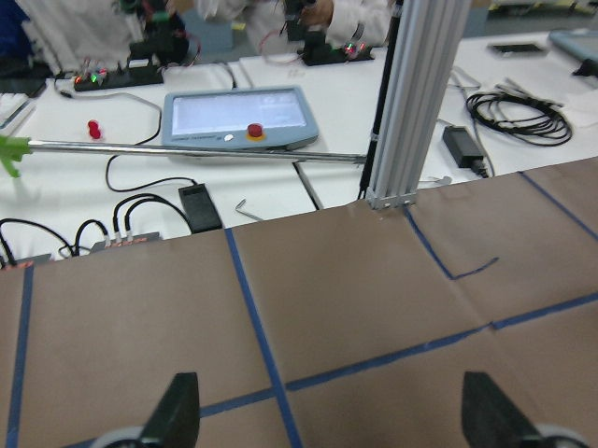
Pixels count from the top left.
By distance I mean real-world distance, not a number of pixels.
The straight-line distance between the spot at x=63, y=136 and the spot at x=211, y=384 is 637 millimeters.
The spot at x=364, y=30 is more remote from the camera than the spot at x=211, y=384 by 940 millimeters.
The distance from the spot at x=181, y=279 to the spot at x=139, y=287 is 48 millimeters.
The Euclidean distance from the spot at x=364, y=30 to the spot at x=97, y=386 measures 1287 millimeters.
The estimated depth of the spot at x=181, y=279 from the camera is 516 millimeters.
